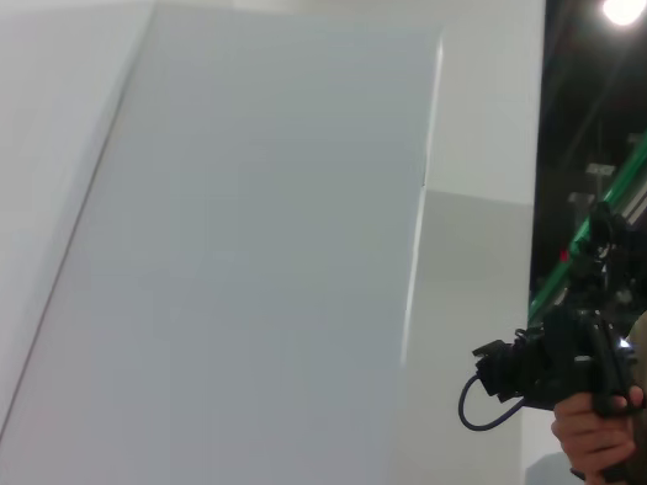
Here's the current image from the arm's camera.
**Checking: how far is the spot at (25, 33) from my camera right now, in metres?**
0.71 m

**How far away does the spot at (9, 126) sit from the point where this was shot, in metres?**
0.70 m

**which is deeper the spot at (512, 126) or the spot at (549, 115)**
the spot at (549, 115)

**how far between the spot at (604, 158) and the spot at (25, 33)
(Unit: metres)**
4.79 m

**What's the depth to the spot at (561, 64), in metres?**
4.43 m

